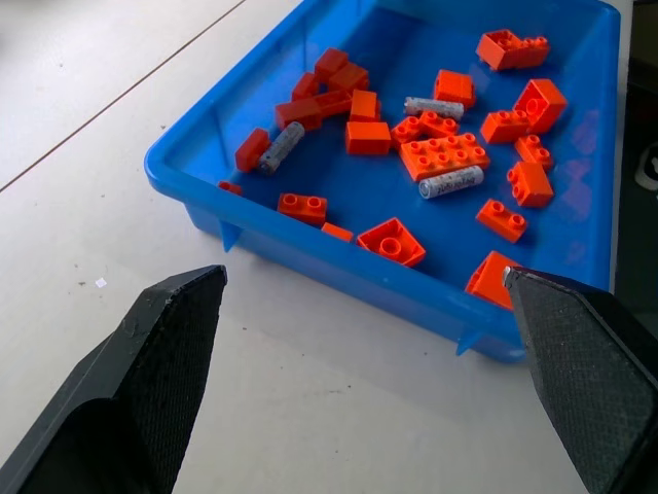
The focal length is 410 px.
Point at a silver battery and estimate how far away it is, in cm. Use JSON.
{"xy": [414, 105], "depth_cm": 30.6}
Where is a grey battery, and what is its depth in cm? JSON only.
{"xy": [455, 180], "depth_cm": 26.7}
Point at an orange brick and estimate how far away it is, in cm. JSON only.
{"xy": [510, 225], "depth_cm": 25.5}
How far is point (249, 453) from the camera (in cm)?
18.3
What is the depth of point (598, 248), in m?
0.19
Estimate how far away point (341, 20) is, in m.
0.34
